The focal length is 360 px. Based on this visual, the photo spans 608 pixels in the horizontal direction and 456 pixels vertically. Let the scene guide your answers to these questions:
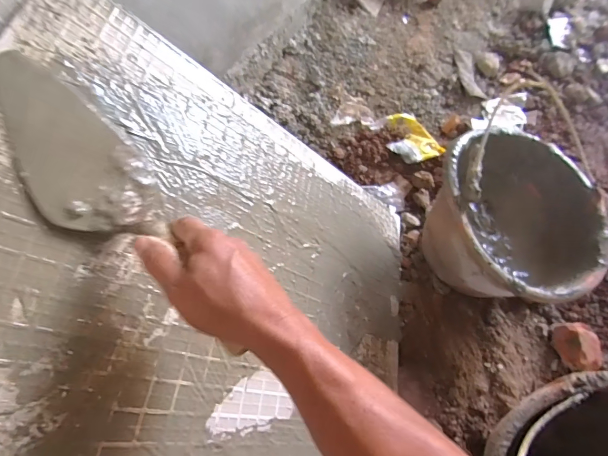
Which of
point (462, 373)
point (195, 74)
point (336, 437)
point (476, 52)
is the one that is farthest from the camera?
point (476, 52)

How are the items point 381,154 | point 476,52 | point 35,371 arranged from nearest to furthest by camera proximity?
point 35,371 → point 381,154 → point 476,52

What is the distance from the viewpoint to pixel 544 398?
0.408 m

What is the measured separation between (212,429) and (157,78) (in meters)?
0.366

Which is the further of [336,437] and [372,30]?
[372,30]

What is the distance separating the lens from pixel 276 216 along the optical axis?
477 millimetres

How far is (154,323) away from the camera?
13.50 inches

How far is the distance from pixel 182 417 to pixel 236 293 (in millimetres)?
168

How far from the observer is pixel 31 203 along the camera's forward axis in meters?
0.299

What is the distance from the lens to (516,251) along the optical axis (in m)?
0.594

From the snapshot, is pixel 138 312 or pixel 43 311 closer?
pixel 43 311

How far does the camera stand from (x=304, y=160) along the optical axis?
0.544 m

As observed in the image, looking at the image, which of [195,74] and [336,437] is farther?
[195,74]

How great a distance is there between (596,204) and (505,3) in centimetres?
90.8

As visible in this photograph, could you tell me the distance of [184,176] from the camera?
39.9 cm

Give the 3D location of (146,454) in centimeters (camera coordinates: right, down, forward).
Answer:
(-13.1, 19.0, 31.3)

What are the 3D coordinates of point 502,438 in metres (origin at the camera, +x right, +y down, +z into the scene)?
(0.232, 0.245, 0.398)

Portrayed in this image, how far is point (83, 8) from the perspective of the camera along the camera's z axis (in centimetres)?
36.5

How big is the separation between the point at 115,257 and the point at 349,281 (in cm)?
32.5

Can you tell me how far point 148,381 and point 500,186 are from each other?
24.02 inches

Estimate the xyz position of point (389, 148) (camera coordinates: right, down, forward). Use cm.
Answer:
(19.6, -18.0, 80.0)

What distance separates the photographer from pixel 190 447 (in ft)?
1.104

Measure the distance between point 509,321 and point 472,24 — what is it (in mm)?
895
